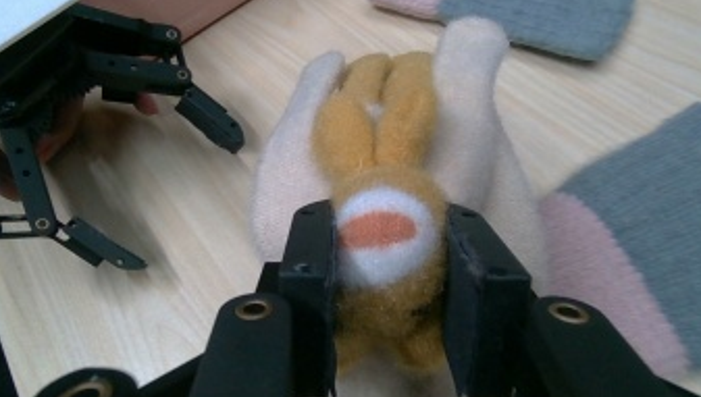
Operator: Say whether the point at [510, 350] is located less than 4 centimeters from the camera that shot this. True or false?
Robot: false
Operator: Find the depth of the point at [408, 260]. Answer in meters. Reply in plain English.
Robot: The point at [408, 260] is at a depth of 0.086 meters.
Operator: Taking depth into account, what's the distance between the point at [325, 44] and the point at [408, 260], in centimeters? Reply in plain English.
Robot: Measured in 3D, the distance from the point at [325, 44] to the point at [408, 260] is 23.9 centimeters.
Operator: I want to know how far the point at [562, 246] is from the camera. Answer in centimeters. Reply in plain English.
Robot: The range from the camera to the point at [562, 246] is 18.4 centimeters.
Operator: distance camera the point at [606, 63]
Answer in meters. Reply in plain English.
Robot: The range from the camera to the point at [606, 63] is 0.255 meters.
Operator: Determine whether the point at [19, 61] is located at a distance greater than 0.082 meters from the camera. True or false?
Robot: true
